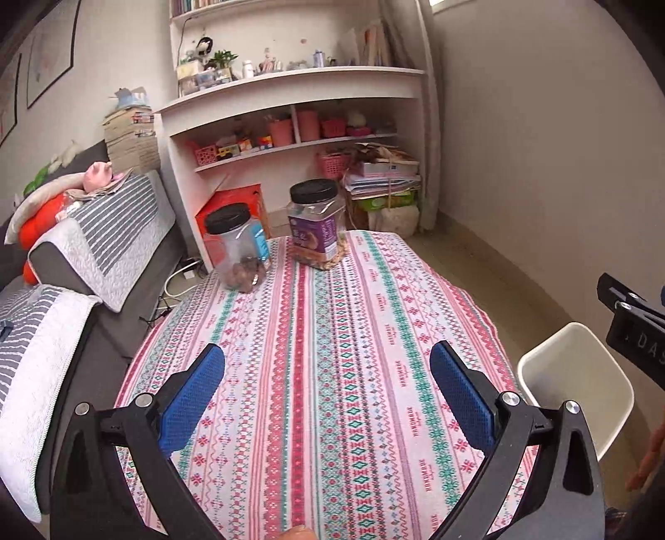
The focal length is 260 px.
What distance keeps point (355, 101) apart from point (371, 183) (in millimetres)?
486

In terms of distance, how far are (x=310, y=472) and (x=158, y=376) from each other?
298mm

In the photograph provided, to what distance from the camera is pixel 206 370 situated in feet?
0.30

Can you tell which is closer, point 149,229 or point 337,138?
point 149,229

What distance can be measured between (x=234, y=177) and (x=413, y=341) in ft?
3.92

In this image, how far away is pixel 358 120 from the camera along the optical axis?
3.357 feet

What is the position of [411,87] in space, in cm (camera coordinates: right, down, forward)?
(33.6, -74.6, 77.9)

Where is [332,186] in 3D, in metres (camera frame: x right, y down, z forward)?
(0.009, -0.169, 0.472)

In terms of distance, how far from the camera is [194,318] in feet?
1.53

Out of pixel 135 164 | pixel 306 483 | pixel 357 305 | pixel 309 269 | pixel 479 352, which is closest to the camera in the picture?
pixel 306 483

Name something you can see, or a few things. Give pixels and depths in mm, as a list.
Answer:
- table (315, 374): 340 mm

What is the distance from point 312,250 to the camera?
52.4 centimetres

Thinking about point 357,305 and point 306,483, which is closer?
point 306,483

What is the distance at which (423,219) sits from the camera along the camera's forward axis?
109.1cm

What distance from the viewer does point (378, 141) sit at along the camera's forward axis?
1.14m

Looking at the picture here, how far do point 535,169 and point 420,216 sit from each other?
0.59 meters

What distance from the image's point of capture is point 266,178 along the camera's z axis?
49.59 inches

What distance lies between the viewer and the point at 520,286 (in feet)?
2.36
